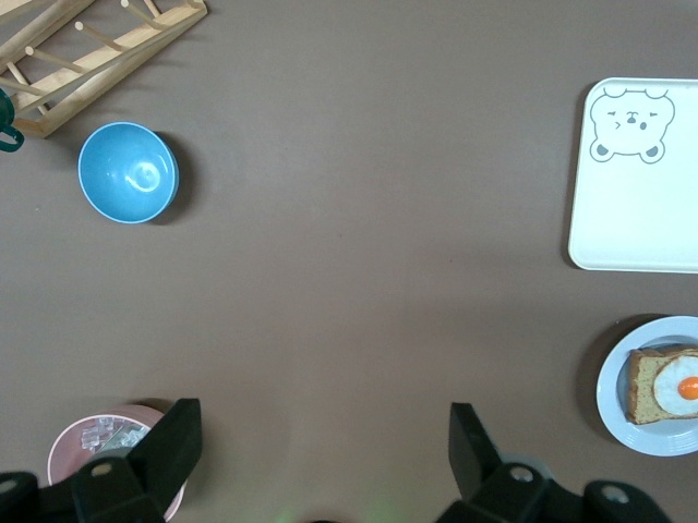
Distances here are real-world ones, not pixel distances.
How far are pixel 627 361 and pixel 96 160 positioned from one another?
0.800 meters

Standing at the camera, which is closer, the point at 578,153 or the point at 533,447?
the point at 578,153

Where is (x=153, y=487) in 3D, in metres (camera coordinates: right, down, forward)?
(-0.056, 0.062, 0.118)

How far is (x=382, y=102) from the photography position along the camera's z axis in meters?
0.589

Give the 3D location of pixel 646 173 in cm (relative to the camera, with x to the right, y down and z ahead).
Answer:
(41.7, -13.2, 59.5)

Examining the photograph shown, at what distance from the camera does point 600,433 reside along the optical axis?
659mm

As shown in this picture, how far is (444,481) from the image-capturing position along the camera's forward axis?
67.9 cm

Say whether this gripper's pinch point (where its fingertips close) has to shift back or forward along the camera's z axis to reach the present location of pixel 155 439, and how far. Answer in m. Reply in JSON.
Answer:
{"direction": "back", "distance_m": 0.041}

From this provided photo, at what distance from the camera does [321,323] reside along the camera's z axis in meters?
0.643

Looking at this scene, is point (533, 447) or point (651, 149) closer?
point (651, 149)

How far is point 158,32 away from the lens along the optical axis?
56.2 cm

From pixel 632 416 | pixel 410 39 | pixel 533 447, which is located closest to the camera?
pixel 410 39

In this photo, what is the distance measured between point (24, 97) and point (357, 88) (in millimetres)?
440

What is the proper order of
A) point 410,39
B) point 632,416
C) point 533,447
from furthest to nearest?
point 533,447 → point 632,416 → point 410,39

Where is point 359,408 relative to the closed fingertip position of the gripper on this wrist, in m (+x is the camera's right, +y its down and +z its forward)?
(0.021, 0.160, 0.499)

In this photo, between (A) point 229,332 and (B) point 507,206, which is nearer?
(B) point 507,206

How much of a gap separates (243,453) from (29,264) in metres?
0.444

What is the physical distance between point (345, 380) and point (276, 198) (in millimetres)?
296

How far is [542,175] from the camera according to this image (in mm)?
599

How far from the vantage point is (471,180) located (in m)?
0.603

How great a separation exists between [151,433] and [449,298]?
54.5 centimetres

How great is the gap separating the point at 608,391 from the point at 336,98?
0.578 metres

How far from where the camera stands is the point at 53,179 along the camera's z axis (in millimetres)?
620

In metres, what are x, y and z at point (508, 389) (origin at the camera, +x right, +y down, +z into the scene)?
(0.242, 0.191, 0.651)

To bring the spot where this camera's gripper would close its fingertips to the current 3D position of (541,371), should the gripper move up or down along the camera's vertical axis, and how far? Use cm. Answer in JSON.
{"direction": "down", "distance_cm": 9.8}

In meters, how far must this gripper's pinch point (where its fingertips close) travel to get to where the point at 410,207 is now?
0.480

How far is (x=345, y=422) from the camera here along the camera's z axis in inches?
26.29
